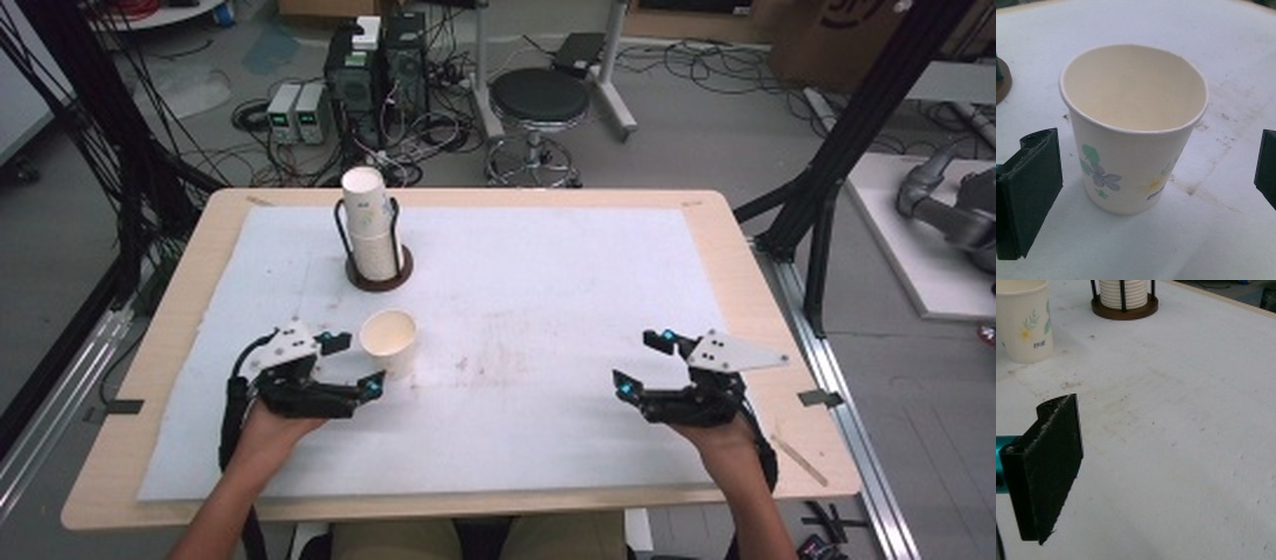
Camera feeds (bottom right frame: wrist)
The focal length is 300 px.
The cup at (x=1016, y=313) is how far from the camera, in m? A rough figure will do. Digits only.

0.31

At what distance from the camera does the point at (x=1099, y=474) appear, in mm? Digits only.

224

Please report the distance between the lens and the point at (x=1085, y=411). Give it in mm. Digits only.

281

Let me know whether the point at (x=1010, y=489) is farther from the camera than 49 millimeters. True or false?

True

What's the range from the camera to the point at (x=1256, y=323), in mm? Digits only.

424

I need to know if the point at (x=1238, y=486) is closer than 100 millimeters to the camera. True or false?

False

